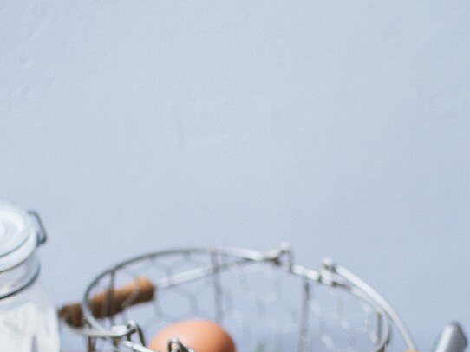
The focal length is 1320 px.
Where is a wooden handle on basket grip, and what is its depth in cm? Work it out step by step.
Position in the image: (110, 301)
Edges: (60, 317), (153, 285)
Span in pixels = √((153 − 60)² + (317 − 285)²) = 98 px
Actual span ≈ 7.0 cm
Depth = focal length × actual span ÷ span in pixels = 1320 × 7.0 ÷ 98 = 94.3 cm
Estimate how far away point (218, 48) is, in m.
0.970
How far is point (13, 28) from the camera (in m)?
0.951
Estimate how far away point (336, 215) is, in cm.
103.4
